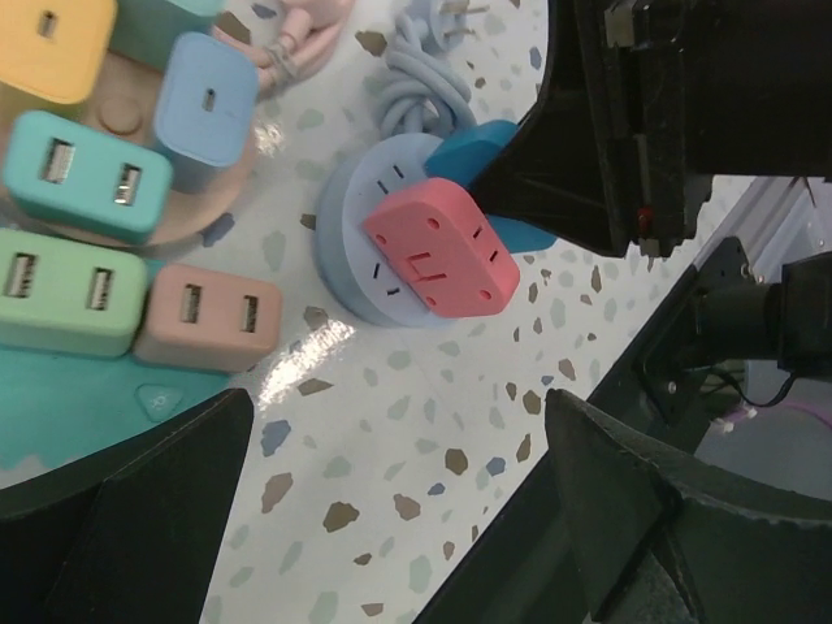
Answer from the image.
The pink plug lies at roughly 8.6 inches from the camera.
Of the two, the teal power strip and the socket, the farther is the socket.
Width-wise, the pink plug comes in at 2.7 inches.
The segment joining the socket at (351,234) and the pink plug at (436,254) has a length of 1.7 inches.
